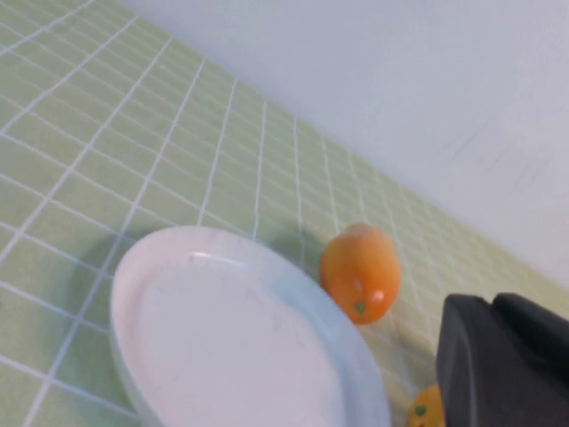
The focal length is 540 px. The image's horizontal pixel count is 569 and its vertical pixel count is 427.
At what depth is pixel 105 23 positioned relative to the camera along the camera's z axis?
621 mm

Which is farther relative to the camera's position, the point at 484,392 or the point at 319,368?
the point at 319,368

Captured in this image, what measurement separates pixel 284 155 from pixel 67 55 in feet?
0.830

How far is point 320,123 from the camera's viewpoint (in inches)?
30.51

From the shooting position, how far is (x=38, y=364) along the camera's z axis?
0.796 ft

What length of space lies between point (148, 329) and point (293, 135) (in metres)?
0.458

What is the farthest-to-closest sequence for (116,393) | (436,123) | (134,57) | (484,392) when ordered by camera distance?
(436,123) → (134,57) → (116,393) → (484,392)

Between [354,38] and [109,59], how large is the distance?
32.2 cm

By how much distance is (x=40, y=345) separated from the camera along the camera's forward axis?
250 mm

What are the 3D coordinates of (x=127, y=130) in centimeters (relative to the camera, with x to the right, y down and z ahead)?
(-13.0, -7.7, 45.6)

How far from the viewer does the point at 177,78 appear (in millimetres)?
620

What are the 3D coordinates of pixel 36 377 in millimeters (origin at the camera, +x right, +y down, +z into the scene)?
(-107, 69, 237)

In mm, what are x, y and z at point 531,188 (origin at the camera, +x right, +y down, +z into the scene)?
(388, -51, 840)

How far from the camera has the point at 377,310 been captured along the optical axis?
0.392m

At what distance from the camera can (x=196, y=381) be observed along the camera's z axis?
0.286 meters

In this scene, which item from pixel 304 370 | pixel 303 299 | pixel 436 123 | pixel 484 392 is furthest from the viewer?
pixel 436 123

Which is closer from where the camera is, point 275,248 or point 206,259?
point 206,259

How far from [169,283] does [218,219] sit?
0.353 feet

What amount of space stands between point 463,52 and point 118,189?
20.89 inches

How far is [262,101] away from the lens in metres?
0.744

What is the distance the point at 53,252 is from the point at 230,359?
0.117 m

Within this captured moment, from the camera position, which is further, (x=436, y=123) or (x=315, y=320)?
(x=436, y=123)

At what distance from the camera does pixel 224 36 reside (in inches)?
27.91
